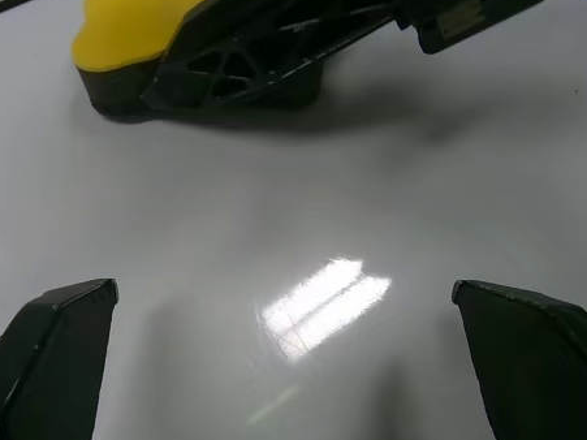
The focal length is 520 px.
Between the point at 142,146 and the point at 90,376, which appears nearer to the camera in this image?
the point at 90,376

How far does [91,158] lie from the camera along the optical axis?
0.489 feet

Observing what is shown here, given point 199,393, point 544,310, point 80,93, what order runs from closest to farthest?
point 544,310 < point 199,393 < point 80,93

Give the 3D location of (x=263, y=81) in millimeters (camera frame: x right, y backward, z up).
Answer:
(-8, -137, 36)

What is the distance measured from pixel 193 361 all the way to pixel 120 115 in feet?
0.263

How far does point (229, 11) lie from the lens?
0.123 meters

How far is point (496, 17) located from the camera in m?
0.126

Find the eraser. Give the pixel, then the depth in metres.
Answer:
(125, 30), 0.141 metres

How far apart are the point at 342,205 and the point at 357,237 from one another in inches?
0.43

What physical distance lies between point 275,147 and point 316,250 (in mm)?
36

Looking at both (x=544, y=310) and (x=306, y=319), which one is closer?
(x=544, y=310)

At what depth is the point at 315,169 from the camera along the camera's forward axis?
15.4 cm

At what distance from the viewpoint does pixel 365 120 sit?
164mm

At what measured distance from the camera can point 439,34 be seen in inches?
4.97

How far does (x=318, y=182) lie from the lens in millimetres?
152

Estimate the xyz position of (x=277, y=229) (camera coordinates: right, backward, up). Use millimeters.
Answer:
(-5, -143, -3)

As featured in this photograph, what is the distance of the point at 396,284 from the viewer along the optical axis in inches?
5.36
